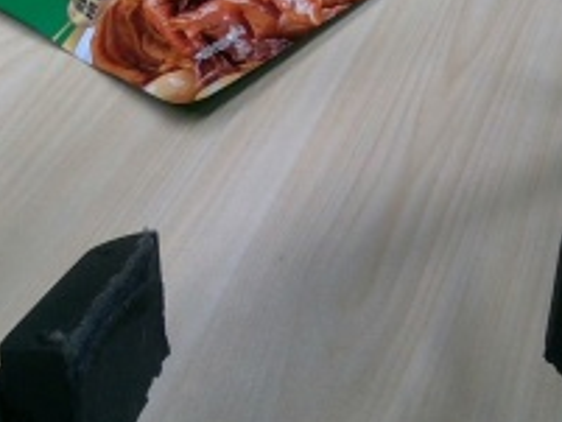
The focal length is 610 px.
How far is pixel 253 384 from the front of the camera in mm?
154

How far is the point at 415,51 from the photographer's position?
238mm

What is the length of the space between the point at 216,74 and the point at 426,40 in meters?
0.084

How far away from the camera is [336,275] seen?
0.174 m

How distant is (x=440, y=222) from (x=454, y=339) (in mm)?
40

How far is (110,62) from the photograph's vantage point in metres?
0.248

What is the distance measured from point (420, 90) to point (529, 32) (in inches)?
2.22

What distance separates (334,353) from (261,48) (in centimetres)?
13.0

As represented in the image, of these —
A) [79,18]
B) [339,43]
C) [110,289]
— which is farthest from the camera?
[79,18]

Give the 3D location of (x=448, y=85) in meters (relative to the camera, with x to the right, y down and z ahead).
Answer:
(0.062, -0.046, 0.222)

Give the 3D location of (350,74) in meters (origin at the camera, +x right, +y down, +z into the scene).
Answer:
(0.027, -0.052, 0.232)

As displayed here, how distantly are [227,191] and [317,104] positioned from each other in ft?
0.165

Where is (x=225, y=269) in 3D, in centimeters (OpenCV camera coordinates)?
(-1.6, 1.7, 17.9)

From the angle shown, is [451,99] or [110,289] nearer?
[110,289]

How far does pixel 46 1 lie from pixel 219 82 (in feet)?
0.353

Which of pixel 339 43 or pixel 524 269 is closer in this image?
pixel 524 269

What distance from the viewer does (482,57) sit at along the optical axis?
231 millimetres

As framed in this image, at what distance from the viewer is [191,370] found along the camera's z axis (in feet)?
0.523

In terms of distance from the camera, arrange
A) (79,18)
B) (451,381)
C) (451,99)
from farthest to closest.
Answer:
(79,18) > (451,99) > (451,381)

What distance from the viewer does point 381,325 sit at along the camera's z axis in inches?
6.35

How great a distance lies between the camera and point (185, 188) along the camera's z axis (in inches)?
7.97

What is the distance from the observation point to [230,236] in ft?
0.615

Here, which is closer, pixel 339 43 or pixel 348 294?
pixel 348 294
